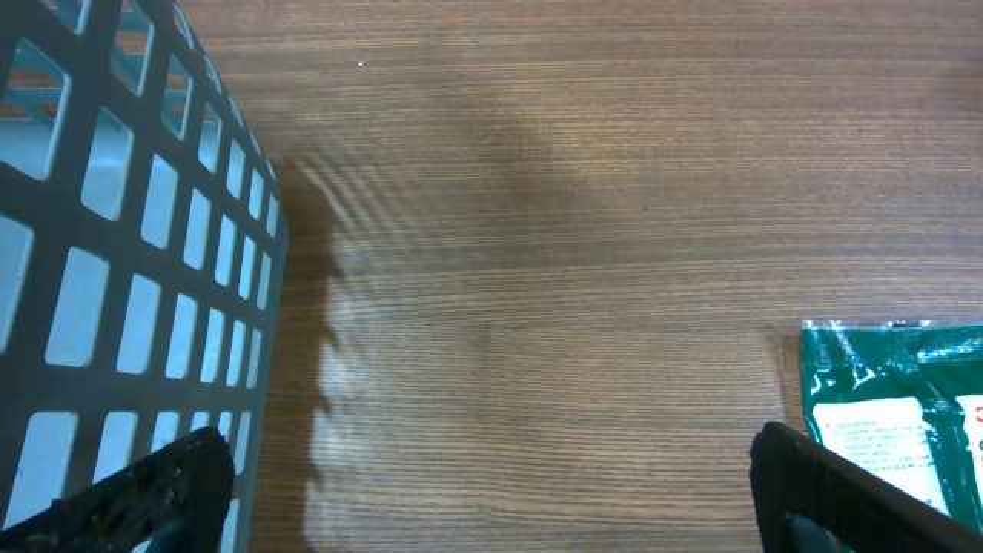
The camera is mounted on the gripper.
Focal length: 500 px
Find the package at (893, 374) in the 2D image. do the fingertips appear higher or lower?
Lower.
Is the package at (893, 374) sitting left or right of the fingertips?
Right.
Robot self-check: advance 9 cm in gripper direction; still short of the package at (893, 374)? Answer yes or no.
Yes.
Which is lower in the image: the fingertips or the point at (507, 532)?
The point at (507, 532).
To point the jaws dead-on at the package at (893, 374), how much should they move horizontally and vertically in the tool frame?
Right by 22.0 cm; down by 9.5 cm.
